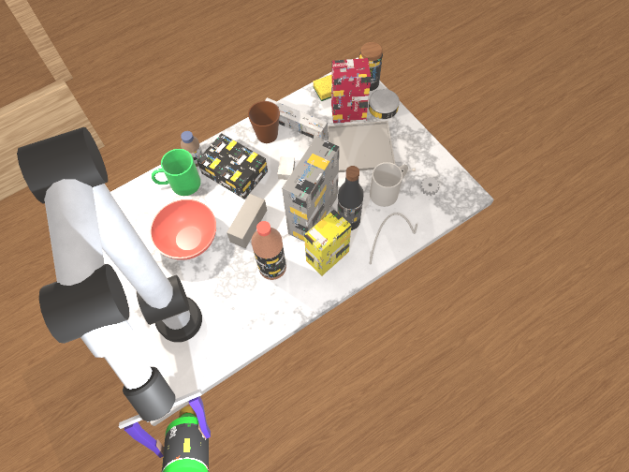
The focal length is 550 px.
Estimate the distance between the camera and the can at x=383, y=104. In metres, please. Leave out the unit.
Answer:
1.52
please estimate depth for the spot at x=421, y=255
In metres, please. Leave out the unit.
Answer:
2.39
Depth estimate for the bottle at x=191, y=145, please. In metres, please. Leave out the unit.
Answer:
1.41
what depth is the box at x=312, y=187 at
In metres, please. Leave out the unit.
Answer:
1.19
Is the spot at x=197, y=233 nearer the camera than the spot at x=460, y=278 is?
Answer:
Yes
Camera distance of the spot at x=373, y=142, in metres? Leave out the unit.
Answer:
1.51
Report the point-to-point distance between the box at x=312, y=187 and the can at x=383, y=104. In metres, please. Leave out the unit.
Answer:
0.47
